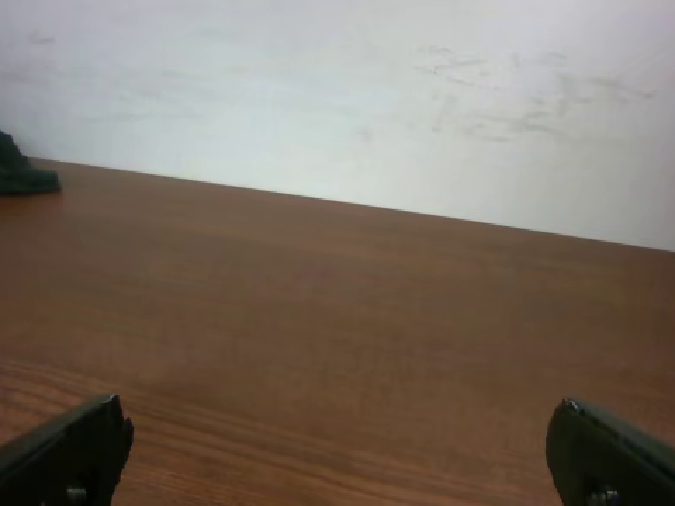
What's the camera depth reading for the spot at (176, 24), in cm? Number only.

57.2

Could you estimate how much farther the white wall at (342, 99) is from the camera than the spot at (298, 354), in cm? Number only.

21.4

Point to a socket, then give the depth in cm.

Not found

